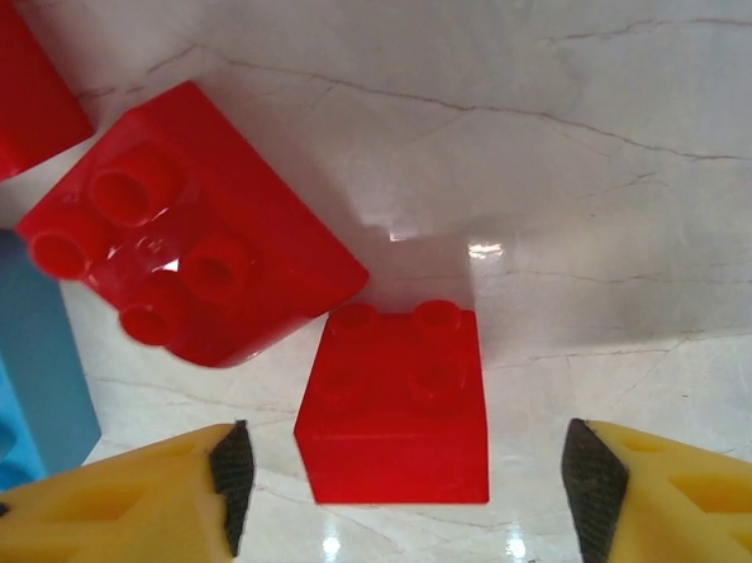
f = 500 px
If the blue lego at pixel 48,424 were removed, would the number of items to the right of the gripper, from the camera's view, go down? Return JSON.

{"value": "no"}

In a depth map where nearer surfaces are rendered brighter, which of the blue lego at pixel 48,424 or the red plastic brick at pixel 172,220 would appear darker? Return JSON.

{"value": "the blue lego"}

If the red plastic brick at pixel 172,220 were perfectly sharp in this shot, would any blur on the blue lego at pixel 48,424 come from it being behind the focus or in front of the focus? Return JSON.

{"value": "behind the focus"}

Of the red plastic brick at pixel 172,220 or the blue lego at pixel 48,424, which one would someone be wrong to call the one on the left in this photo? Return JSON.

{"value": "the red plastic brick"}

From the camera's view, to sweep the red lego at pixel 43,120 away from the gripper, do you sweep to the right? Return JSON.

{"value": "no"}

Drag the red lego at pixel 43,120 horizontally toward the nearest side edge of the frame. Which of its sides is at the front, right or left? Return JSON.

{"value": "left"}

